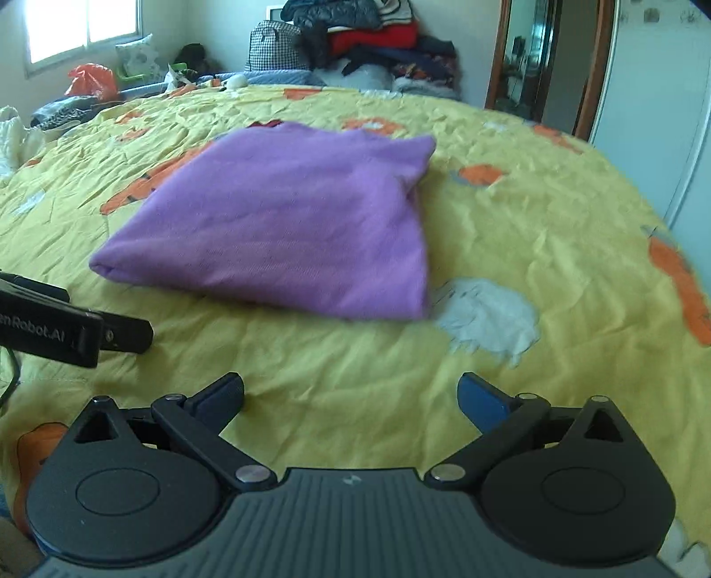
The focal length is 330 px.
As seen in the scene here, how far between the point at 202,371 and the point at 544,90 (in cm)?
453.8

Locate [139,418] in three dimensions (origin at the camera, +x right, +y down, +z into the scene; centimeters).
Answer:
(-6.0, 3.4, 7.6)

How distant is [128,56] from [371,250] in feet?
9.261

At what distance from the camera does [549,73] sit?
2801 mm

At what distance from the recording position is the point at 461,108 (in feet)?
2.098

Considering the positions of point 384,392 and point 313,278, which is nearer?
point 384,392

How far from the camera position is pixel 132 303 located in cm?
18.4

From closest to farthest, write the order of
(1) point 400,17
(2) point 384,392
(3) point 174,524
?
(3) point 174,524, (2) point 384,392, (1) point 400,17

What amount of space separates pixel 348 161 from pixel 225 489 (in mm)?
269

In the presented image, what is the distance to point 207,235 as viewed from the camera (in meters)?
0.207

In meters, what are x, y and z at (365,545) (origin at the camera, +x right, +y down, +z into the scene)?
(0.002, 0.037, 0.040)

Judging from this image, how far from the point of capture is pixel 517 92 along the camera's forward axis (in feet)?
10.640

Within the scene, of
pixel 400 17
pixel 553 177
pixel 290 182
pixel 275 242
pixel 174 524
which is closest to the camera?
pixel 174 524

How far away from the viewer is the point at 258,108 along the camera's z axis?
54.9 cm

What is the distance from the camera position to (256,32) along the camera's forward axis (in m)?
1.533

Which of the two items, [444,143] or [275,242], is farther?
[444,143]

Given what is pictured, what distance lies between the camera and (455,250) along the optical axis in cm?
23.3

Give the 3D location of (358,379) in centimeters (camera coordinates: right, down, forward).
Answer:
(0.3, 3.8, 15.6)

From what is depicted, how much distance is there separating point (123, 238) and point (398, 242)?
192mm

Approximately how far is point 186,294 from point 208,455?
0.151 metres

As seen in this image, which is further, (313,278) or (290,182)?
(290,182)

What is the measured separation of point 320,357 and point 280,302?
0.132ft

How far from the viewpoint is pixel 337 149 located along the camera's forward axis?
289 millimetres
